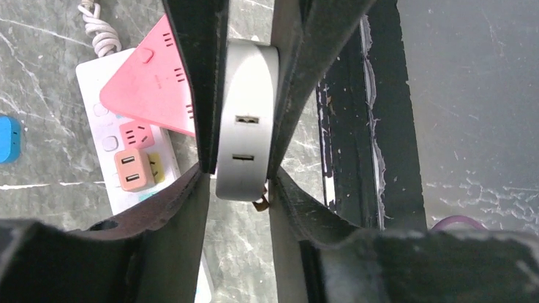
- Suppose a fan blew on the brown USB adapter at (132, 162) from the side that faces away from the centre of the picture. Which way would it get pushed, left or right?
(1) right
(2) left
- (1)
- Swiping the brown USB adapter at (132, 162) toward the gripper: right or left, from the camera's view?
(1) left
(2) right
- (2)
